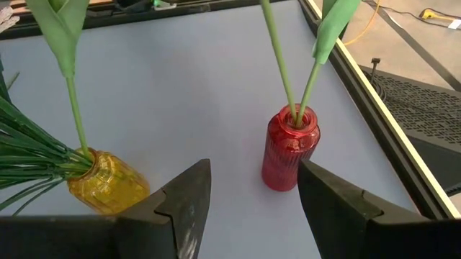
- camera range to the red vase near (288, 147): 22cm.
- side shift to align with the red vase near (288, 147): Right by 4cm.
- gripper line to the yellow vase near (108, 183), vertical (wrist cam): Down by 8cm.
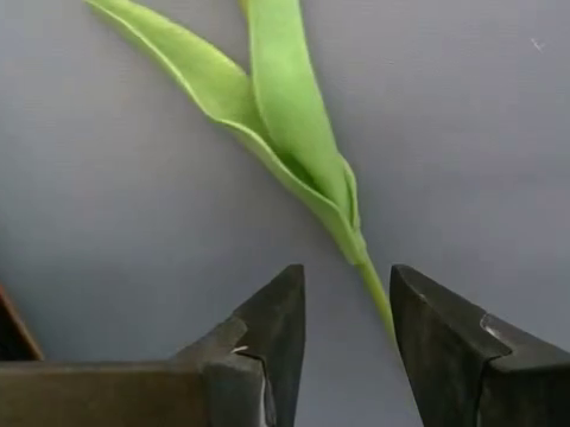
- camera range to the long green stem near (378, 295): 13cm.
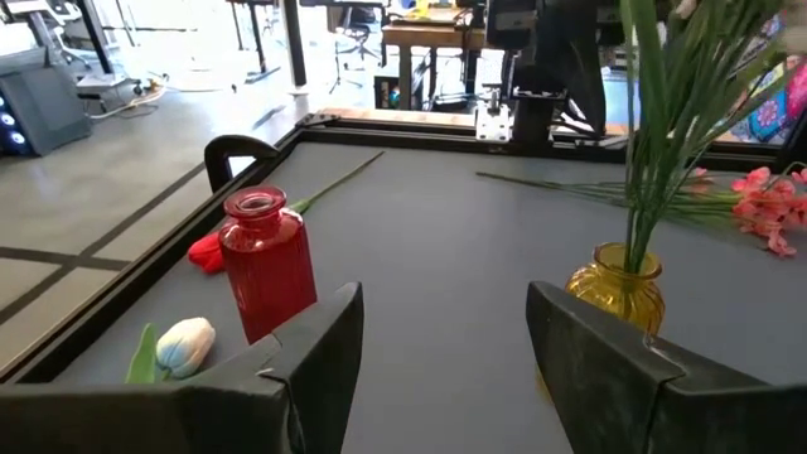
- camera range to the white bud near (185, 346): 28cm.
